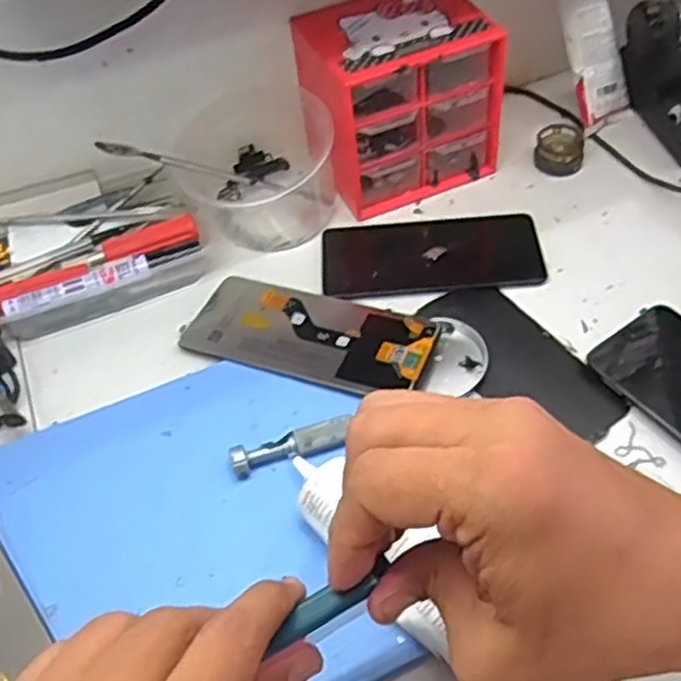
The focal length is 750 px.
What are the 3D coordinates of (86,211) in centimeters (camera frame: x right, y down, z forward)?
(-18.9, -9.6, 56.7)

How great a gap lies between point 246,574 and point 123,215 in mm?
296

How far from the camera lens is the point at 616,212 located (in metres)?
0.56

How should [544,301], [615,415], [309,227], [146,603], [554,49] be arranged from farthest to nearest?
[554,49] → [309,227] → [544,301] → [615,415] → [146,603]

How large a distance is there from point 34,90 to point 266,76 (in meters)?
0.17

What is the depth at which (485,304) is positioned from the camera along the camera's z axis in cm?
50.9

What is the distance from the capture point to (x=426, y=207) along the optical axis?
579 mm

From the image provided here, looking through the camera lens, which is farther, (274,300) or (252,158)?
(252,158)

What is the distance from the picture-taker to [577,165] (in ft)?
1.93

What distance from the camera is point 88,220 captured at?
562mm

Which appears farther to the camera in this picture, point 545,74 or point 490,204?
point 545,74

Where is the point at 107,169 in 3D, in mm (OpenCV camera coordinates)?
(-175, -128, 573)

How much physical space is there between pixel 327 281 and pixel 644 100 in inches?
12.52

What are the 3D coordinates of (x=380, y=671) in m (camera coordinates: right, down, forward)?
(0.020, 0.160, 0.361)

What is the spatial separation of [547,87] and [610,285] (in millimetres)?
241

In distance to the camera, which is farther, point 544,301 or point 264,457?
point 544,301

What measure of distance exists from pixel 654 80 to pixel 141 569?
1.703 ft

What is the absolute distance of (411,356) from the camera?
1.542 feet

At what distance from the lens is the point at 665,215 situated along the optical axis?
0.55m

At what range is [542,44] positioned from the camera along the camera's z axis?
638 mm

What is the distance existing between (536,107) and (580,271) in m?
0.21

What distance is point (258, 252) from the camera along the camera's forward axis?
561 millimetres

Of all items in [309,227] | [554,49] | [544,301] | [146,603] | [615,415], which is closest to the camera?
[146,603]
